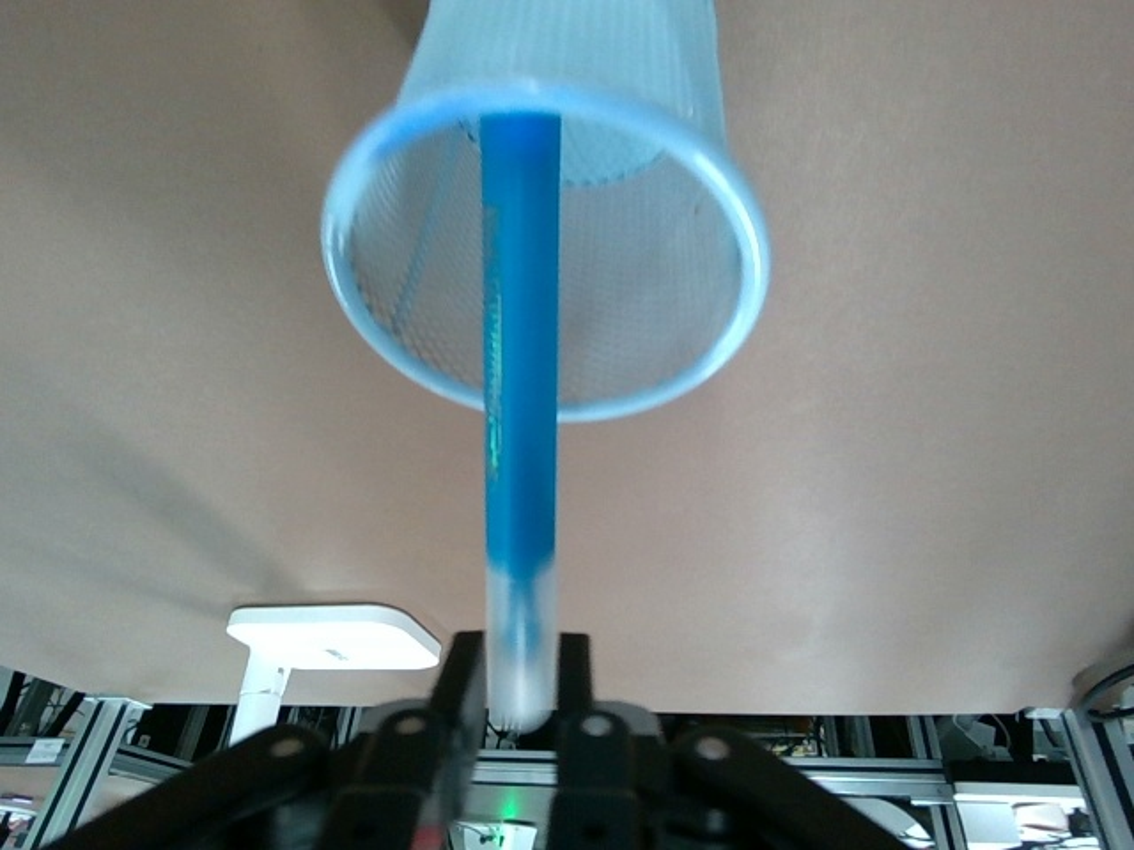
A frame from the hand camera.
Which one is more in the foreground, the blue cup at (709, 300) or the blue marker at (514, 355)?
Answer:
the blue marker
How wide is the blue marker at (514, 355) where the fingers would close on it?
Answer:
1.3 cm
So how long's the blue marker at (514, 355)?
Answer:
12.1 cm
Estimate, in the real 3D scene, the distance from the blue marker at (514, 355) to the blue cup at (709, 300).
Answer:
6.0 cm
